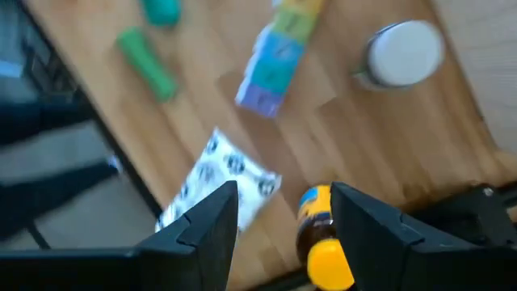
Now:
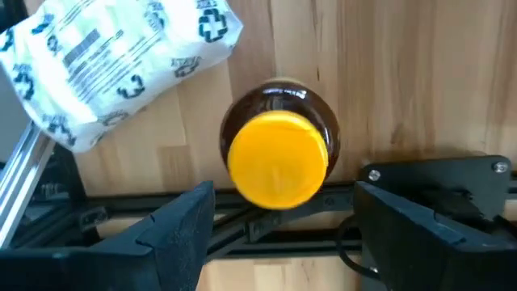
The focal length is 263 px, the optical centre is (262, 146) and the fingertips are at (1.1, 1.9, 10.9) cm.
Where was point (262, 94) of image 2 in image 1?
[311, 226]
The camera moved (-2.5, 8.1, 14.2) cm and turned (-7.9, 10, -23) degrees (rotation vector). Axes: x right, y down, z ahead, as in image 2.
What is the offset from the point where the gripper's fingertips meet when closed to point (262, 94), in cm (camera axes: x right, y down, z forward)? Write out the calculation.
In image 1: (311, 226)
Lens distortion: small
Corrected for the turn = (311, 226) rotated by (7.9, -10, 23) degrees = (238, 191)
Shift in y = 191 - 94 = 97 px
Pixels from centre = 191 - 146 = 45 px
Depth = (focal length * move down - pixels from centre * move ahead) / shift = (263 * 8.1 - 45 * 14.2) / 97 = (2130.3 - 639) / 97 = 1491.3 / 97 = 15.4 cm
Right of the camera = (x - centre x) * depth / focal length = (262 - 262) * 15.4 / 263 = 0.0 cm
Down from the camera = (y - centre y) * depth / focal length = (94 - 146) * 15.4 / 263 = -3.0 cm
From the fingertips = (right, down, depth) - fingertips = (0.0, -3.0, 15.4) - (1.1, 1.9, 10.9) = (-1.1, -4.9, 4.5) cm
Between the fingers? no
